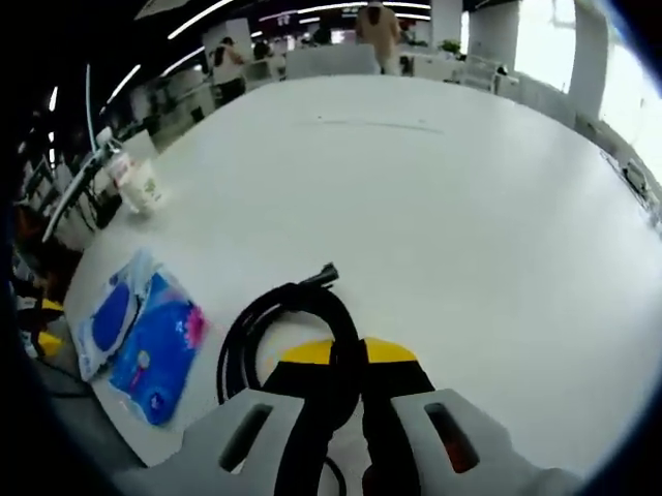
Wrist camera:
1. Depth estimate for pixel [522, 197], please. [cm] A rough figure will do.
20 centimeters, roughly.
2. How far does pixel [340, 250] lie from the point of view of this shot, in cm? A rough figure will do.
Roughly 18 centimeters from the viewpoint.
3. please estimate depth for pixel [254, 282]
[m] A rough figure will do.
That's 0.17 meters.
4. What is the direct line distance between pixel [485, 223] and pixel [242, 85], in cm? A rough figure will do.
Straight line: 347 centimeters.
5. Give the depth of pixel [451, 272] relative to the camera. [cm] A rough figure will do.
16 centimeters.
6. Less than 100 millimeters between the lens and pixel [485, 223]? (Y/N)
N.
